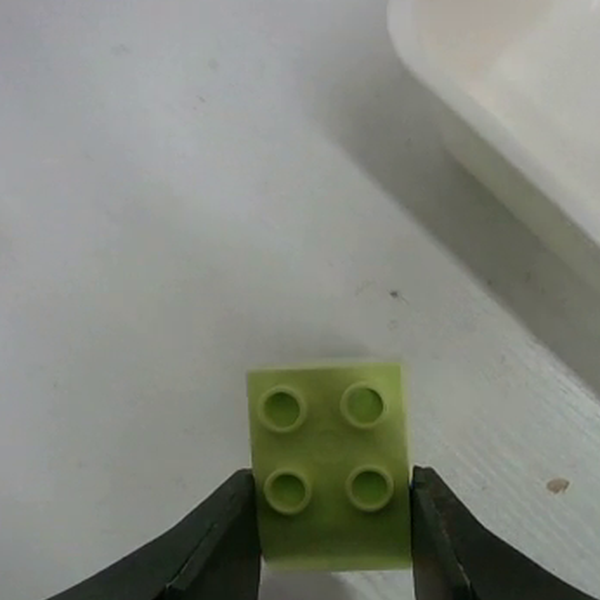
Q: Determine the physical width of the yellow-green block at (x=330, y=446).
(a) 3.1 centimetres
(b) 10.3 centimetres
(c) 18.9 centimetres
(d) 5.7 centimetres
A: (a) 3.1 centimetres
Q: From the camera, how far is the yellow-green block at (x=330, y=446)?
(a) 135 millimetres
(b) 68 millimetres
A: (a) 135 millimetres
